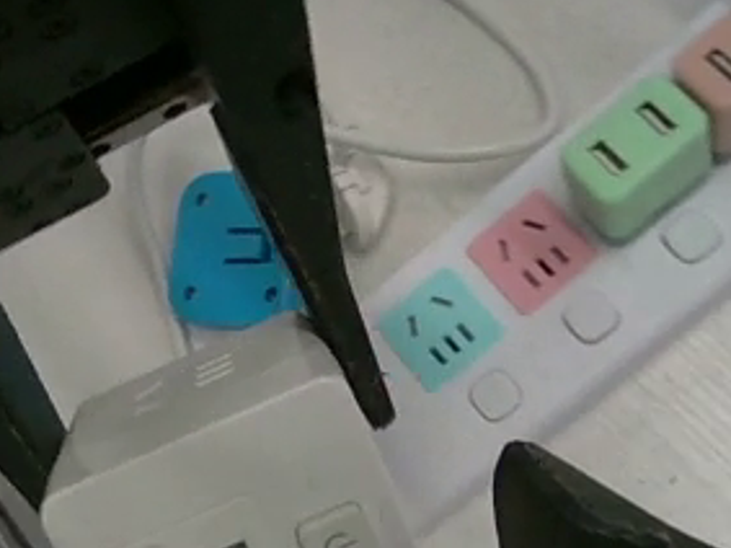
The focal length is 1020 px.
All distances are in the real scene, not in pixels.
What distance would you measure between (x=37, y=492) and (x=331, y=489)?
69 millimetres

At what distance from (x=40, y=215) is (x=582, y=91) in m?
0.244

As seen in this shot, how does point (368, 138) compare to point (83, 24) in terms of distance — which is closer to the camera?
point (83, 24)

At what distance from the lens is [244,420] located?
17.1 centimetres

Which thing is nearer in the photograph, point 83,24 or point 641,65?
point 83,24

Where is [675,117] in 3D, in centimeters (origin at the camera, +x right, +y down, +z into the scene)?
(9.1, -4.6, 31.5)

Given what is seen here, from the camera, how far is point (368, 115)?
0.428m

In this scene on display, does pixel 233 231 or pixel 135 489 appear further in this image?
pixel 233 231

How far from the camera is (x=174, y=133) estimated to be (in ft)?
1.478

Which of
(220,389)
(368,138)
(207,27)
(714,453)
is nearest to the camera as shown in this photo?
(207,27)

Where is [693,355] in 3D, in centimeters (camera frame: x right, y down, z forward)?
(11.5, 2.9, 36.9)

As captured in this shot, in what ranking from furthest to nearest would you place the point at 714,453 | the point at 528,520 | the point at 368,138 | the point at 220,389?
the point at 368,138 → the point at 714,453 → the point at 220,389 → the point at 528,520

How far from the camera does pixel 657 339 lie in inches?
13.73

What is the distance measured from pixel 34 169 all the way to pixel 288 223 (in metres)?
0.058

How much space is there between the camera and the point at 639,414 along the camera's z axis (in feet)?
1.209

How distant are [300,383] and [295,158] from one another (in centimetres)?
4.3

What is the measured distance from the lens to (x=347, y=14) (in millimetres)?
443

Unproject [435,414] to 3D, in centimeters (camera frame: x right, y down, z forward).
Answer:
(2.4, 5.0, 35.7)

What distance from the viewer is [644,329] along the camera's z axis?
0.347m

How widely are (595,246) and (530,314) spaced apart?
3.1 cm

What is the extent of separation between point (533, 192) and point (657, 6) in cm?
9.7

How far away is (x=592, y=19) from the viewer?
1.349 ft

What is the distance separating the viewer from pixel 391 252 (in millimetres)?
409
